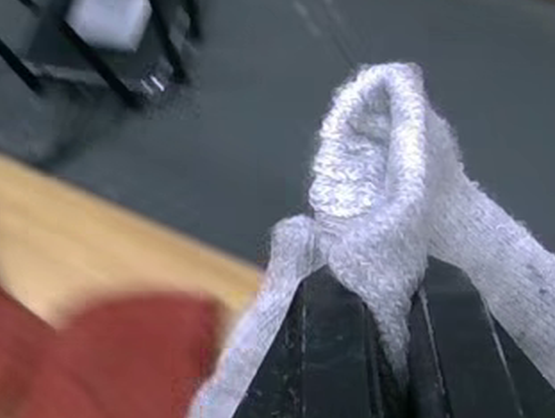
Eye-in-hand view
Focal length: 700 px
Need depth of the point at (405,295) from the camera. [centimetres] Reply in plain English. The point at (405,295) sits about 8.0cm away.
What distance separates the point at (111,306) from the camera? [centimetres] Reply in plain English. Its depth is about 24.1cm.
Seen from the camera, which is farther off, the point at (288,338) or the point at (93,124)? Reply in plain English. My answer is the point at (93,124).
